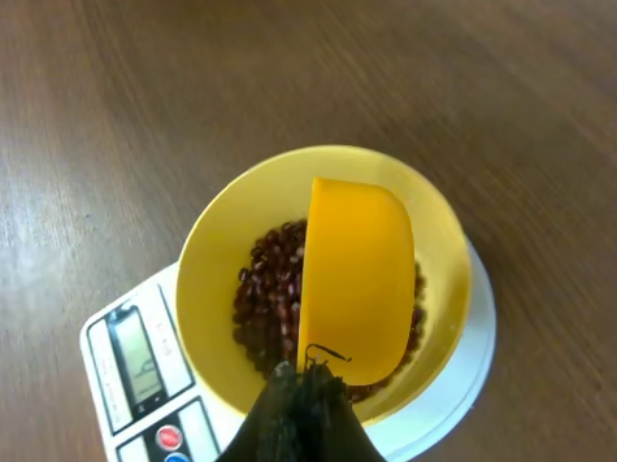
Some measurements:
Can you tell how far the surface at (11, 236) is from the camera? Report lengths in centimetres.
Around 32.0 centimetres.
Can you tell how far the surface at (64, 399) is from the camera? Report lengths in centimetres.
Around 25.6 centimetres.
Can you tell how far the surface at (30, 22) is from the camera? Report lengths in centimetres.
Around 44.5 centimetres.
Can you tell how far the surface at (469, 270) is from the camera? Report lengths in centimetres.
Around 15.4 centimetres.
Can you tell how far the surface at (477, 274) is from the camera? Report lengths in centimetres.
Around 20.2 centimetres.
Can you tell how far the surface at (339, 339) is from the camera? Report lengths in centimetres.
Around 11.8 centimetres.
